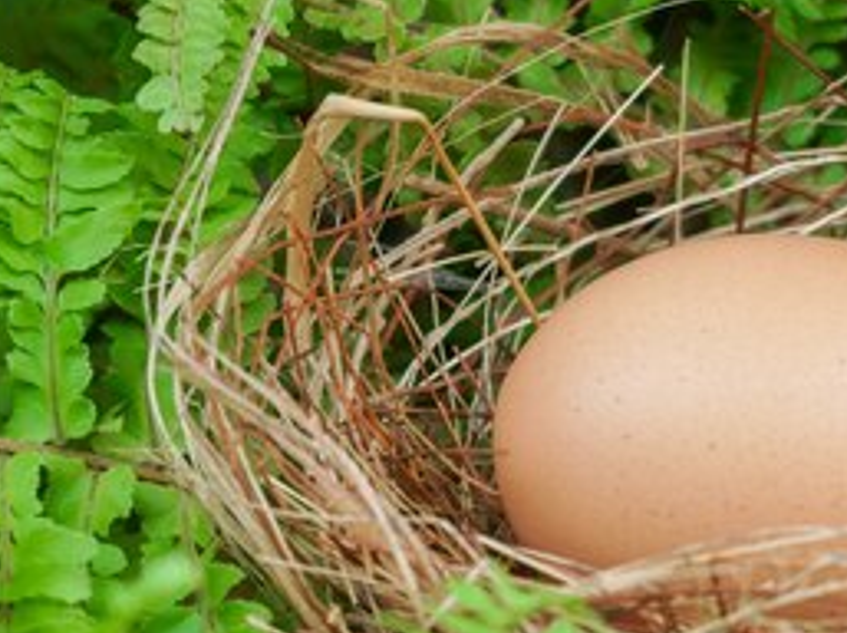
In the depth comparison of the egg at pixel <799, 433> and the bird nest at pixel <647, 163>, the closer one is the egg.
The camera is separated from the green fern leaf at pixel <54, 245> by 31 cm.
